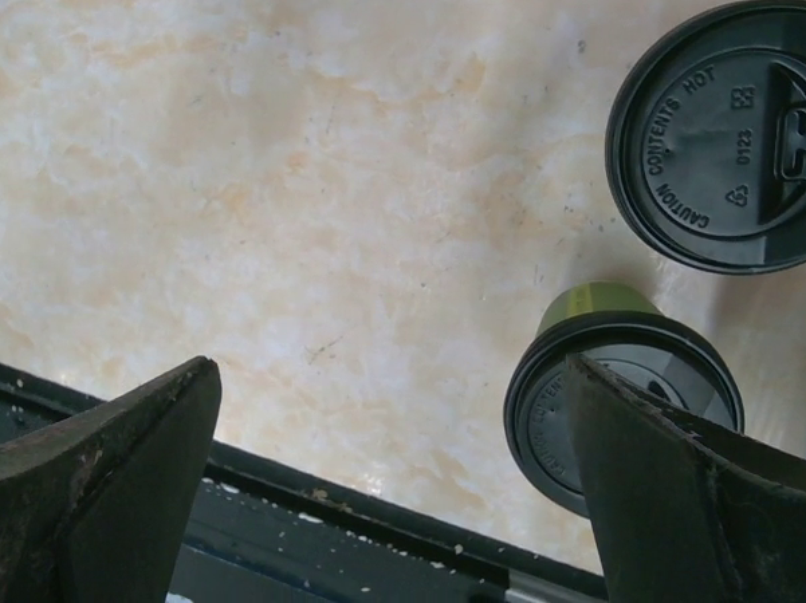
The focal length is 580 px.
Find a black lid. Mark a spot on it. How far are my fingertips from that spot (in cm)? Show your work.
Where the fingertips would meet: at (390, 365), depth: about 14.9 cm
Black lid: at (758, 133), depth: about 18.3 cm
Ahead = object depth - fingertip depth = 18.3 - 14.9 = 3.4 cm
Right of the fingertips: about 11.6 cm
Down from the fingertips: about -6.9 cm
Distance = sqrt(ahead^2 + right^2 + down^2) = sqrt(3.4^2 + 11.6^2 + (-6.9)^2) = 13.9 cm
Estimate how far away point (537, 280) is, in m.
0.331
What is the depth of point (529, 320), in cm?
33.9
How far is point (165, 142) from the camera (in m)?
0.362
